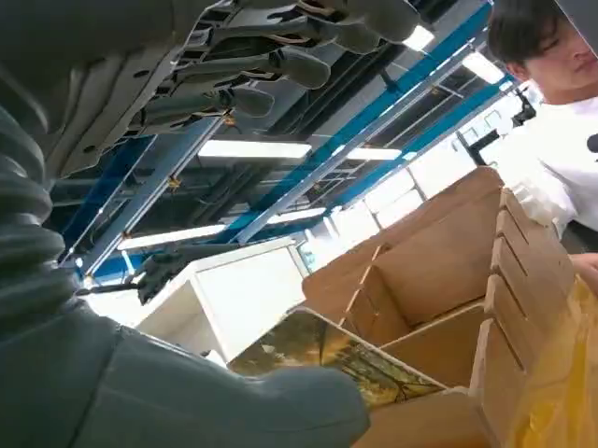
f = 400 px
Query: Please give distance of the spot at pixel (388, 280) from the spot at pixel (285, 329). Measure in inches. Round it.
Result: About 7 in.
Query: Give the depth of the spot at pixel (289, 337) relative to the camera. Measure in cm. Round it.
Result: About 13 cm.
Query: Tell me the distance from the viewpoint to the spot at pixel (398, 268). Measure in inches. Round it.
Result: About 11 in.
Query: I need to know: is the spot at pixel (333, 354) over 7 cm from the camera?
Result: Yes.
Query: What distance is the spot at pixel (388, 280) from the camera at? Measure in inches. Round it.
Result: About 11 in.
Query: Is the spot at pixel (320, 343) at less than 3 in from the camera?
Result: No.
